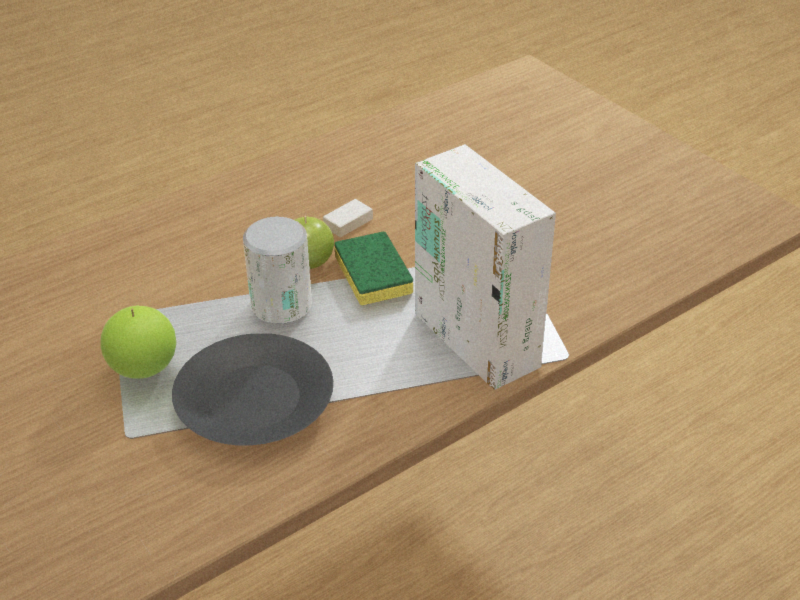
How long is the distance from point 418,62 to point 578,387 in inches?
53.70

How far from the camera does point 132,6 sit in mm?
3613

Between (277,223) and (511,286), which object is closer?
(511,286)

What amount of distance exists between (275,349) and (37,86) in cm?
217.9

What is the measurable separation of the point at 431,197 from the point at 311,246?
9.04 inches

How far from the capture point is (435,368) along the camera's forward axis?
4.370 feet

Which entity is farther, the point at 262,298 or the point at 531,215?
the point at 262,298

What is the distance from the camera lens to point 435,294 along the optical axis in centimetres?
134.0

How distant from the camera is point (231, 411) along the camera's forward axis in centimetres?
127.6

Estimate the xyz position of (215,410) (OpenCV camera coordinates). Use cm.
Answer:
(-20.2, 12.1, 127.7)

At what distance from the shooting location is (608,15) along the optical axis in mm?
3538

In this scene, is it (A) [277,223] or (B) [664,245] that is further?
(B) [664,245]

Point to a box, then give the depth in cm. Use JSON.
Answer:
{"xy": [482, 264], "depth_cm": 122.3}

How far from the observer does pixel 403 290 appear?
1.425 m

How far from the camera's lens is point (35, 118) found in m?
3.101

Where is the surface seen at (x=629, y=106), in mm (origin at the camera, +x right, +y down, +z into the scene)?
(614, -518, 3123)

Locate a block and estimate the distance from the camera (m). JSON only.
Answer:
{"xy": [348, 217], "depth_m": 1.533}

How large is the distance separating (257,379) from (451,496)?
0.850 m

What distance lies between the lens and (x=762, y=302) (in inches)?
98.05
